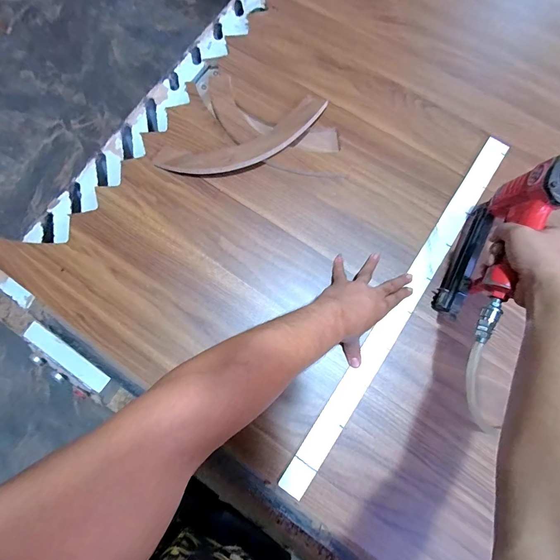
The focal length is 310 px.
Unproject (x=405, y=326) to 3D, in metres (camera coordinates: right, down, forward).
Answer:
(0.216, 0.080, 0.539)

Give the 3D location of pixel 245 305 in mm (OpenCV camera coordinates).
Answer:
(-61, 46, 554)

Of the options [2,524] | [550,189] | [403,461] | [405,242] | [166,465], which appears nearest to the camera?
[2,524]

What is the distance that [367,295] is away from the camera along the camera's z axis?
461mm

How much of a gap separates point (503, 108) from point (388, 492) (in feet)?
2.39

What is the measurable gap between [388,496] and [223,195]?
1.897ft

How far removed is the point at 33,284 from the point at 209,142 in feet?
1.40

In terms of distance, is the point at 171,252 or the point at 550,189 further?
the point at 171,252

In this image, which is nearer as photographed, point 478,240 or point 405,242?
point 478,240

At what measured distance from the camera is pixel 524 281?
0.38 meters

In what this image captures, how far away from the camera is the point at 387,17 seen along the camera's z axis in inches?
26.21

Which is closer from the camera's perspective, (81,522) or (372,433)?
(81,522)

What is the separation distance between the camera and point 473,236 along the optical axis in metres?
0.52

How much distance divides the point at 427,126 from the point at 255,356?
58.3cm

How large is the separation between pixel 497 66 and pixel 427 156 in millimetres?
254

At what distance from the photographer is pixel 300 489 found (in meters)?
0.49

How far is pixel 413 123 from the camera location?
0.62 metres

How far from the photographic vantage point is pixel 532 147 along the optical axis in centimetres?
59.2

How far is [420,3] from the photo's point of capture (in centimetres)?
67.4

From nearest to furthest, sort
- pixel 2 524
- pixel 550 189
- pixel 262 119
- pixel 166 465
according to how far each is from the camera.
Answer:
pixel 2 524 → pixel 166 465 → pixel 550 189 → pixel 262 119

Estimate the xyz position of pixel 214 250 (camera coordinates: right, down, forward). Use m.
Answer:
(-0.121, -0.054, 0.574)

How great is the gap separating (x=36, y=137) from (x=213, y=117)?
1755 millimetres

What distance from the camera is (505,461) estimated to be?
294mm
